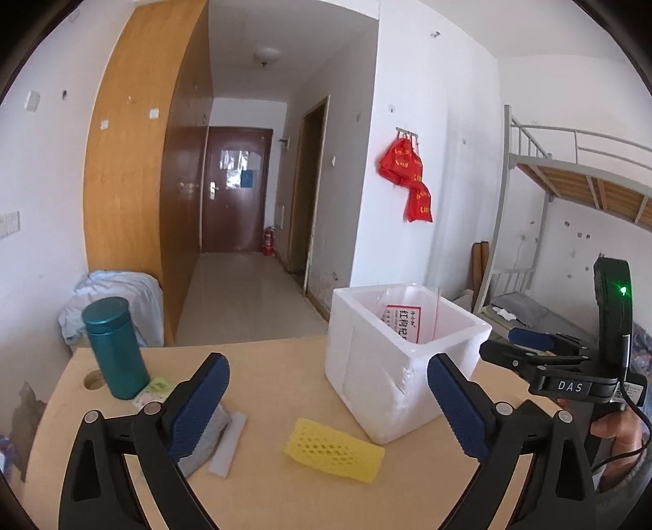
closer one (the spot at pixel (489, 310), the spot at pixel (278, 289))	the spot at pixel (489, 310)
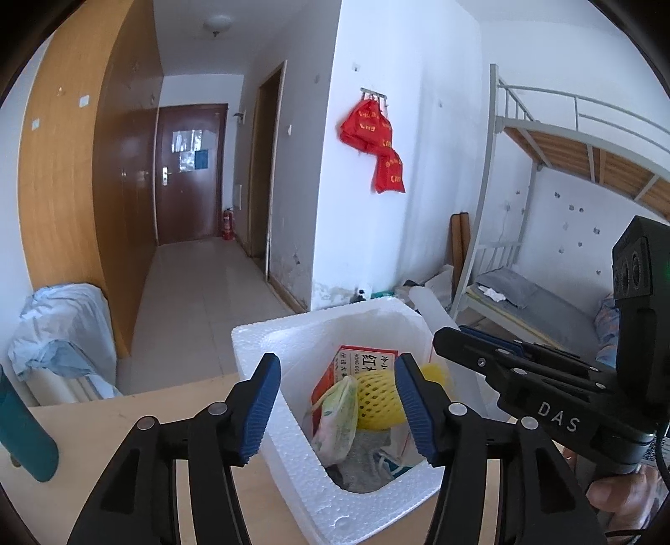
closer one (the spot at pixel (421, 118), the spot at pixel (238, 83))	the spot at pixel (421, 118)
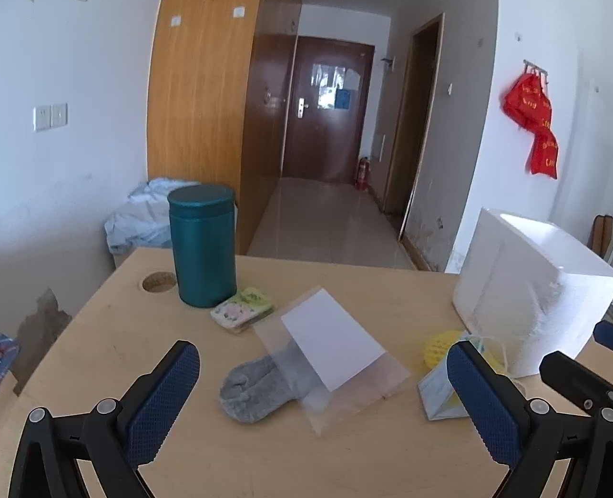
closer one (the spot at pixel (413, 279), the spot at pixel (337, 35))	the spot at pixel (413, 279)
